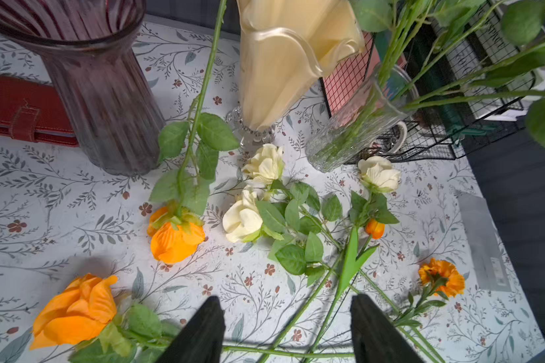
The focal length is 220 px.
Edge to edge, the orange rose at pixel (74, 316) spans 5.3 centimeters.
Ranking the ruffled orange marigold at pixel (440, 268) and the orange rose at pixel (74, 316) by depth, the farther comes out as the ruffled orange marigold.
